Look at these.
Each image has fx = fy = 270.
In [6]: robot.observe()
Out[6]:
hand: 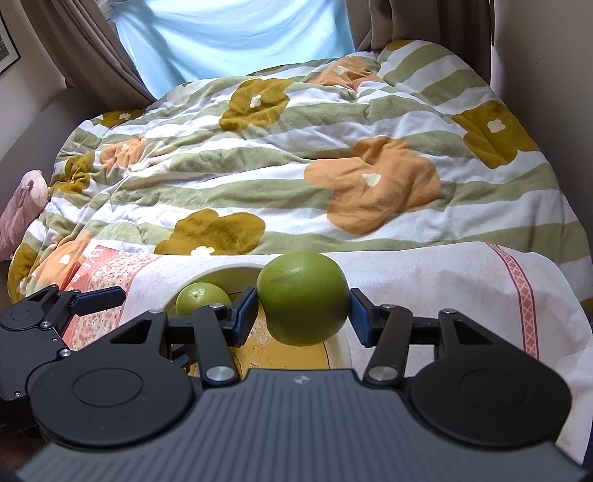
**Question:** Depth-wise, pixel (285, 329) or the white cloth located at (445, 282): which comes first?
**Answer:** Pixel (285, 329).

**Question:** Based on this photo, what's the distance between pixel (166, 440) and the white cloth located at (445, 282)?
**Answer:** 25.2 centimetres.

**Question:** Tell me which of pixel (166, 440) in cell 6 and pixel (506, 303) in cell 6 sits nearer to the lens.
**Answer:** Pixel (166, 440) in cell 6.

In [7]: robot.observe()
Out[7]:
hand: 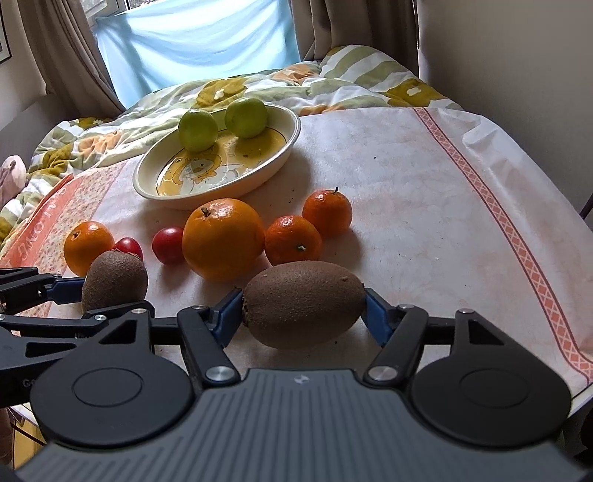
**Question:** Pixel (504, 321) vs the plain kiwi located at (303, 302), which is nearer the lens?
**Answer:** The plain kiwi located at (303, 302).

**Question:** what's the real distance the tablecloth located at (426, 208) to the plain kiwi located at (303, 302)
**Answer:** 15.6 centimetres.

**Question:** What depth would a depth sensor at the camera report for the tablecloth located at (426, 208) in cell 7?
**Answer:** 21.9 centimetres.

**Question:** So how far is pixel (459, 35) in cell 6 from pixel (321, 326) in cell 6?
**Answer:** 123.8 centimetres.

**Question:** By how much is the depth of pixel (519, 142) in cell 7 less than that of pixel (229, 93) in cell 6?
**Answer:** 24.7 centimetres.

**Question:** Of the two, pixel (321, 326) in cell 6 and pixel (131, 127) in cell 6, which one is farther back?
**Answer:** Pixel (131, 127) in cell 6.

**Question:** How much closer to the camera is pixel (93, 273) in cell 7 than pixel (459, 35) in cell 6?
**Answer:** 63.7 centimetres.

